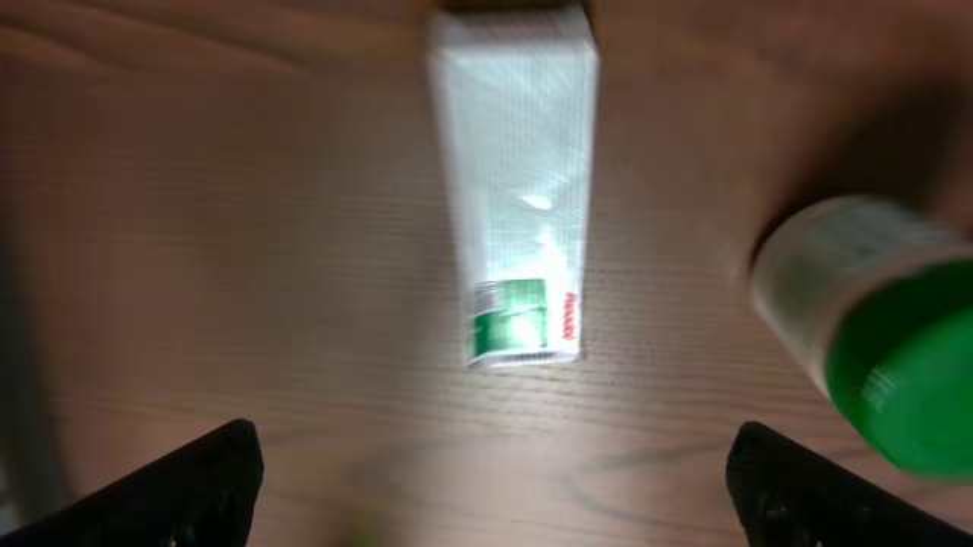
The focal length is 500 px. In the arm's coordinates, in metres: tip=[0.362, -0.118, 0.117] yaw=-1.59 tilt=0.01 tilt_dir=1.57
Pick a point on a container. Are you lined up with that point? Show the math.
Container: pixel (862, 271)
Where the gripper would land: (492, 246)
Gap right in the image: about 0.123 m
Gap up in the image: about 0.004 m
Image right, in the arm's axes = (cos(yaw), sin(yaw)) = (cos(-1.59), sin(-1.59)) = (-0.019, -1.000)
Image up, in the arm's axes = (-sin(yaw), cos(yaw)) = (1.000, -0.019)
Move = gap right * image right + gap up * image up = 0.123 * (-0.019, -1.000) + 0.004 * (1.000, -0.019) = (0.002, -0.123) m
New position = tip + move = (0.362, -0.118) + (0.002, -0.123) = (0.364, -0.241) m
Length of the move = sqrt(0.002^2 + (-0.123)^2) = 0.123 m
Lined up (within 0.02 m)? 0.123 >= 0.02, so no
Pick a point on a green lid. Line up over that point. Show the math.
Green lid: pixel (900, 354)
Where the gripper would land: (492, 246)
Gap right in the image: about 0.115 m
Gap up in the image: about -0.006 m
Image right, in the arm's axes = (cos(yaw), sin(yaw)) = (cos(-1.59), sin(-1.59)) = (-0.019, -1.000)
Image up, in the arm's axes = (-sin(yaw), cos(yaw)) = (1.000, -0.019)
Move = gap right * image right + gap up * image up = 0.115 * (-0.019, -1.000) + (-0.006) * (1.000, -0.019) = (-0.008, -0.115) m
New position = tip + move = (0.362, -0.118) + (-0.008, -0.115) = (0.354, -0.233) m
Length of the move = sqrt((-0.008)^2 + (-0.115)^2) = 0.115 m
Lined up before moving (within 0.02 m)? 0.115 >= 0.02, so no
